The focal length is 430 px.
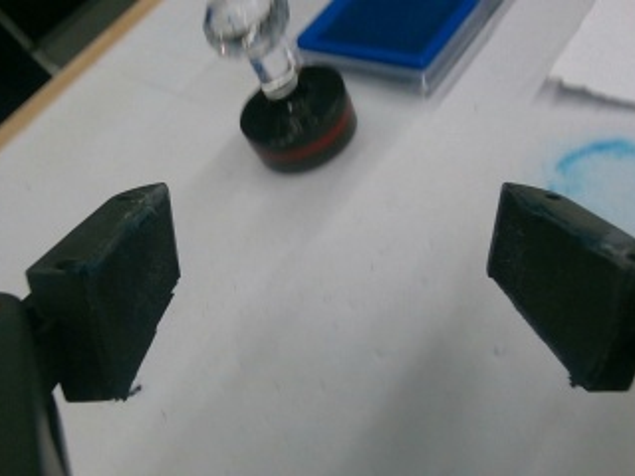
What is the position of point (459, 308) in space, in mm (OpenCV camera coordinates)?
(48, 24, 145)

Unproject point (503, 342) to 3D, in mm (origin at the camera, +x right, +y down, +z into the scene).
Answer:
(58, 33, 135)

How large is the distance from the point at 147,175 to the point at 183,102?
0.061 metres

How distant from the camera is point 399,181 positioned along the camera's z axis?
7.17 inches

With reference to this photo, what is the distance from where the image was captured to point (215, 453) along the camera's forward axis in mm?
147

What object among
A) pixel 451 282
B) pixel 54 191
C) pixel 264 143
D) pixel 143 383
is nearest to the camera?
pixel 451 282

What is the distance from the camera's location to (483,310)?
5.60 inches

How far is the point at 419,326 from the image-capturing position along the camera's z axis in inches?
5.78

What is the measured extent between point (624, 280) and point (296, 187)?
0.148 metres

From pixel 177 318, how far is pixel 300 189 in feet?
0.259

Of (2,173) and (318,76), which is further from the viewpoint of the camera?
(2,173)

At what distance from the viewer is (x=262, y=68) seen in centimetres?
18.0

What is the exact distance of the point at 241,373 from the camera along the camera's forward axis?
16.0 cm

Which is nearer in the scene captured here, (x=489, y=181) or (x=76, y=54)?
(x=489, y=181)

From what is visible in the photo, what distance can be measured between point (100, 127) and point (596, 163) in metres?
0.297

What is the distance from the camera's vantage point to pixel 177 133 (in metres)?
0.261

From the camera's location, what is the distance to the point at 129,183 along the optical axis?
251 mm
